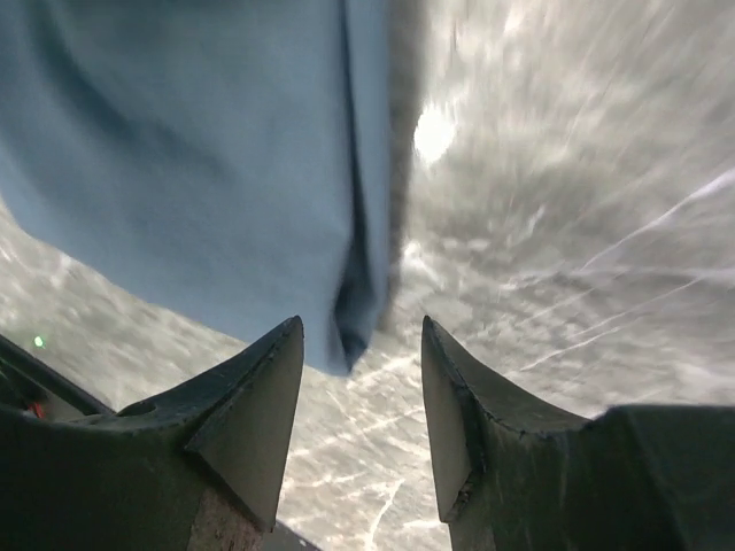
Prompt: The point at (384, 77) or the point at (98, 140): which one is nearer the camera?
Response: the point at (384, 77)

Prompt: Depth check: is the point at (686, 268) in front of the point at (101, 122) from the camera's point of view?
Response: yes

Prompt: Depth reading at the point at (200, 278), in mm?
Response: approximately 210 mm

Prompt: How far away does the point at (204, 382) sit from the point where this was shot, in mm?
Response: approximately 92 mm

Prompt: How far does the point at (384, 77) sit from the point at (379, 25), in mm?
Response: approximately 15 mm

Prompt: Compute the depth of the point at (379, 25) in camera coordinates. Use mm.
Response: approximately 137 mm

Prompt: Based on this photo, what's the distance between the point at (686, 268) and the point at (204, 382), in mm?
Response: approximately 151 mm

